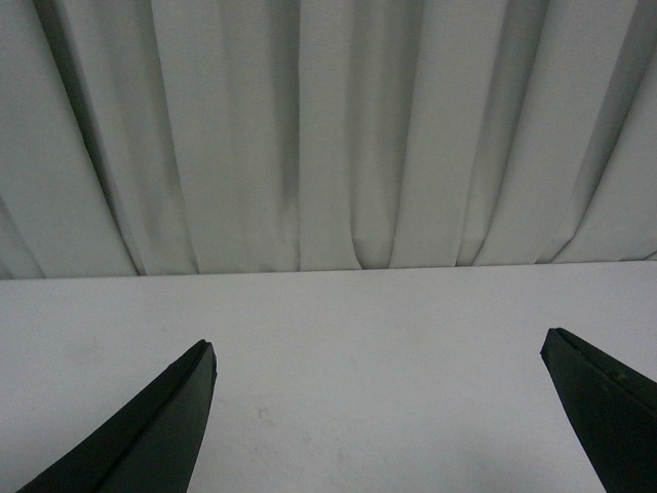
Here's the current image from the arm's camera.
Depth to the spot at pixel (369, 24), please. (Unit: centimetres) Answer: 40.2 cm, roughly.
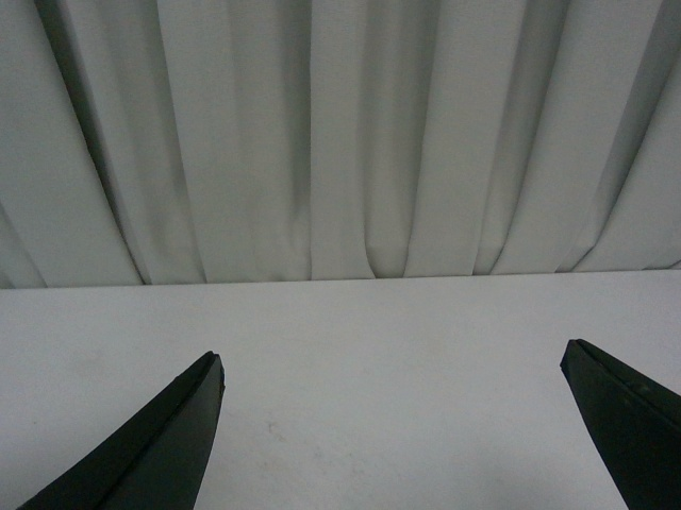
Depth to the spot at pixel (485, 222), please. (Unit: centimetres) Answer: 53.2 cm, roughly.
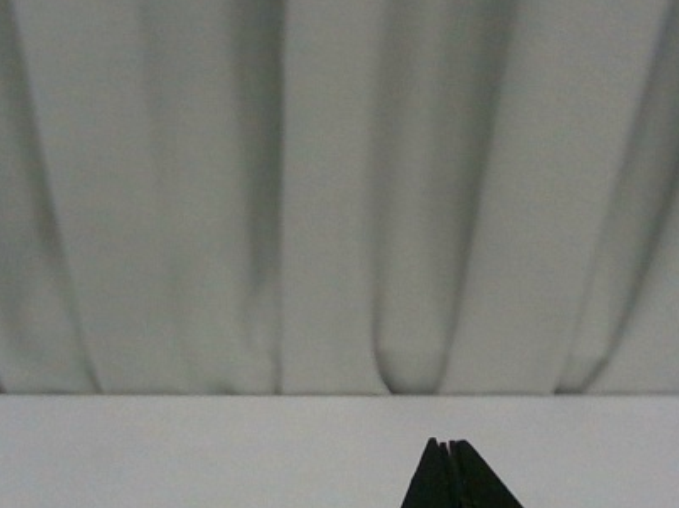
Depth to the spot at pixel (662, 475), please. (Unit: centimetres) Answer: 49.7 cm, roughly.
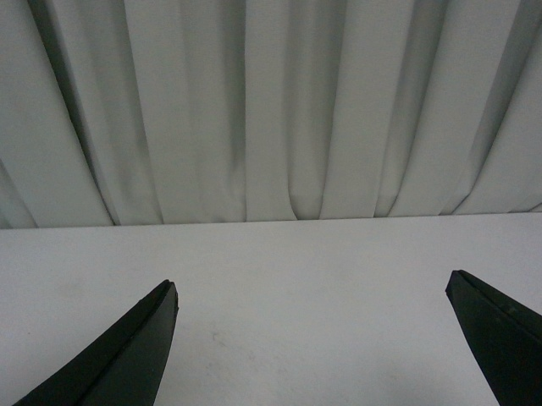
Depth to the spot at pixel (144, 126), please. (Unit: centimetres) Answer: 46.6 cm, roughly.
